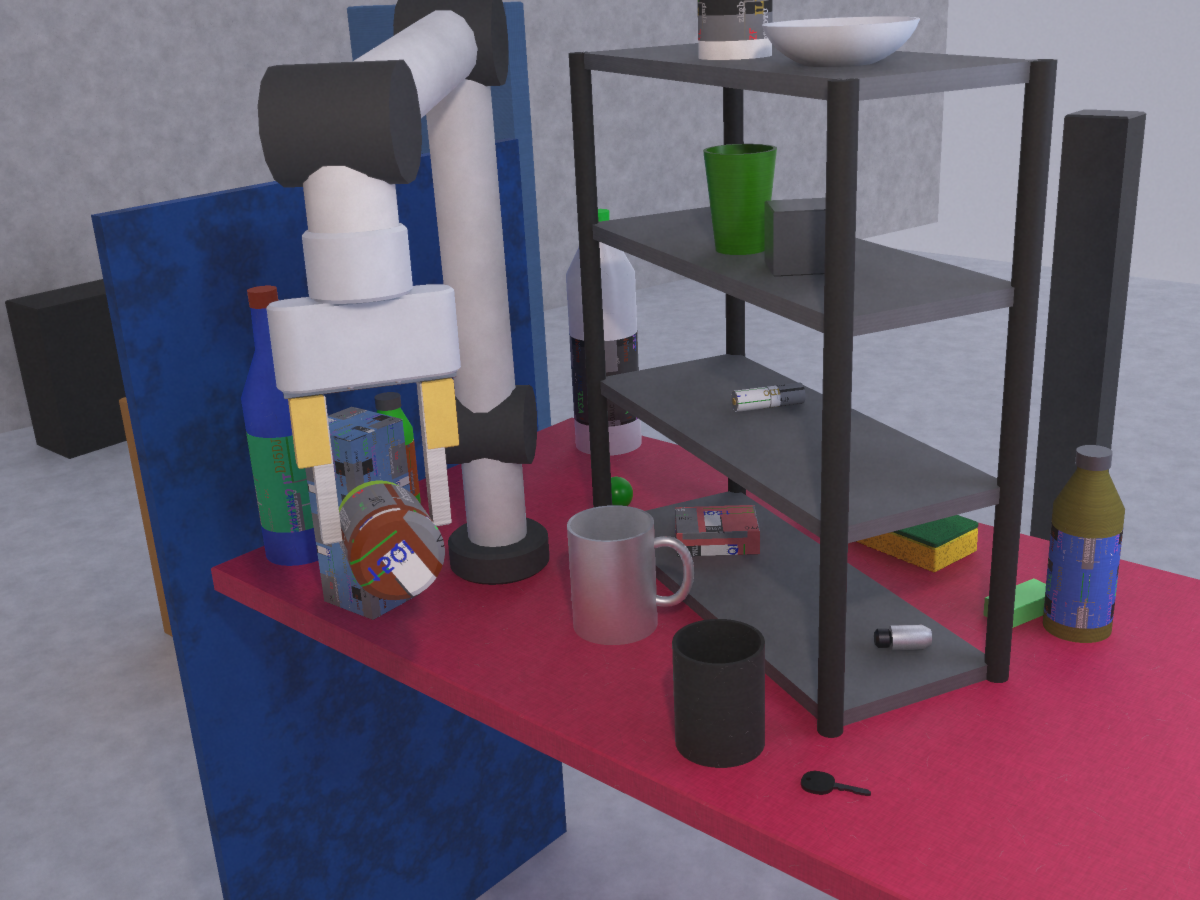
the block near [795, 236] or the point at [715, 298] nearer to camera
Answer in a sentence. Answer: Comparing the block near [795, 236] with the point at [715, 298], the nearer to the camera is the block near [795, 236].
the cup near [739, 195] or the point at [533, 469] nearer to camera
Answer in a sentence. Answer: Comparing the cup near [739, 195] with the point at [533, 469], the nearer to the camera is the cup near [739, 195].
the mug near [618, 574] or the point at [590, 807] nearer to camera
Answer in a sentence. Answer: Comparing the mug near [618, 574] with the point at [590, 807], the nearer to the camera is the mug near [618, 574].
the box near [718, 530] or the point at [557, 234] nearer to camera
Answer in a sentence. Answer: Comparing the box near [718, 530] with the point at [557, 234], the nearer to the camera is the box near [718, 530].
